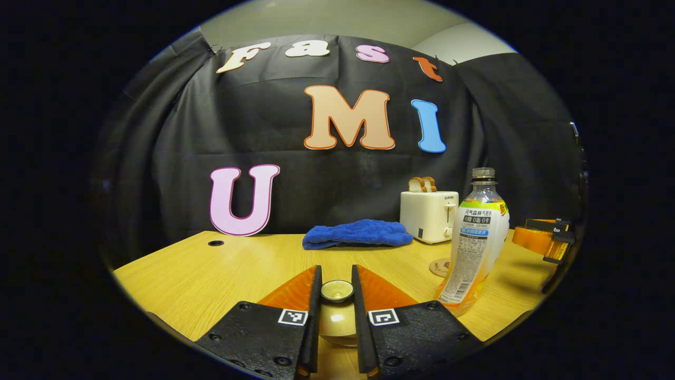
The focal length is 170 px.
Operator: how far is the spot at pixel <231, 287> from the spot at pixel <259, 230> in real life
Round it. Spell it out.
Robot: Thirty-six centimetres
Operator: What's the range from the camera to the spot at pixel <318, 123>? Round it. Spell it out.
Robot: Sixty-one centimetres
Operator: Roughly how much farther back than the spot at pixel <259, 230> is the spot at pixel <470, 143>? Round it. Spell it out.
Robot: Seventeen centimetres
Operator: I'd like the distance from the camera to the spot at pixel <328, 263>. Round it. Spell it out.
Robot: Thirty-seven centimetres
